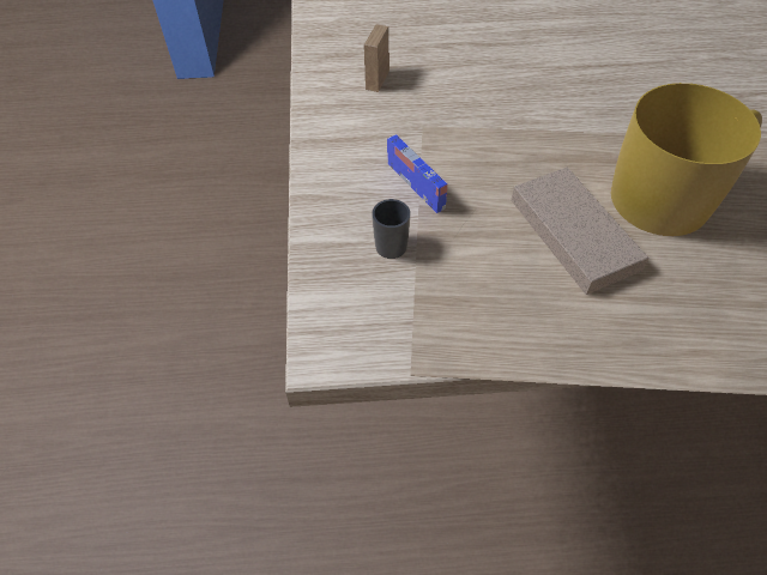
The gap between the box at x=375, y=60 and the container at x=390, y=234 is 19.5 centimeters.
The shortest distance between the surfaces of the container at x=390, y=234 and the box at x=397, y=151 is 4.0 centimeters.
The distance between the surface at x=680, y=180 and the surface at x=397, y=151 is 24.3 centimeters.
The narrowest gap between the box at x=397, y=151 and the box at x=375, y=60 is 10.4 centimeters.
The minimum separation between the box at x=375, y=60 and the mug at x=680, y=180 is 25.6 centimeters.
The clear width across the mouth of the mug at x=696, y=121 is 9.6 centimeters.
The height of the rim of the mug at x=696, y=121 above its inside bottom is 8.9 centimeters.
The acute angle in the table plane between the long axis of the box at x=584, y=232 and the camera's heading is 24 degrees.
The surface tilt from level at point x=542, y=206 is 1 degree.
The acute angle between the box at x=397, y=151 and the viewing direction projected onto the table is 34 degrees.
